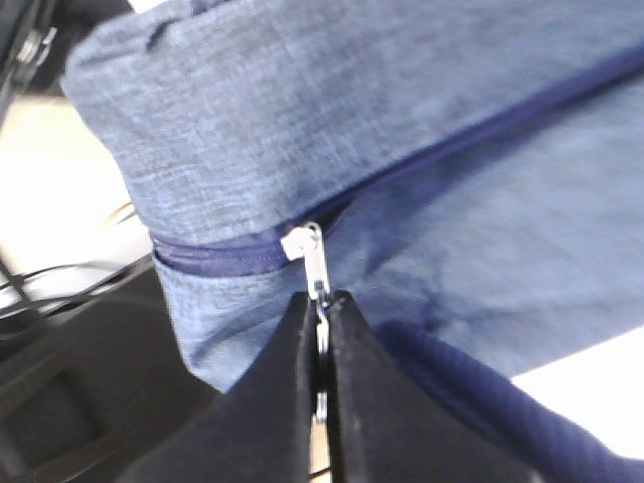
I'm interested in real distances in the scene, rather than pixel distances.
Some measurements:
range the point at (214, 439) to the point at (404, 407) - 3 cm.
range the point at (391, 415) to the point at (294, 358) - 2 cm.
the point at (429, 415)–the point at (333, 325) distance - 3 cm.
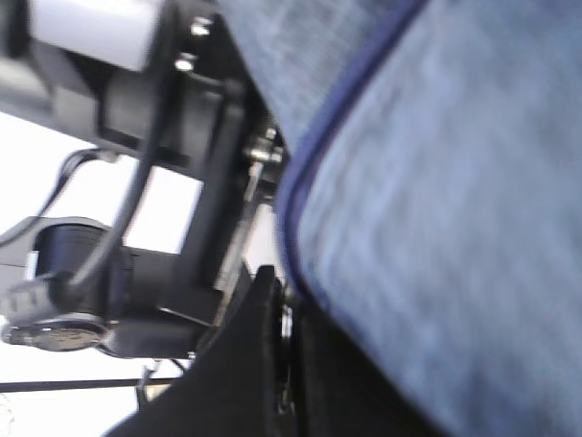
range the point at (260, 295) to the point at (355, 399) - 4 cm.
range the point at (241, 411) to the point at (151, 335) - 36 cm.
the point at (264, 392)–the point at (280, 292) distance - 4 cm.
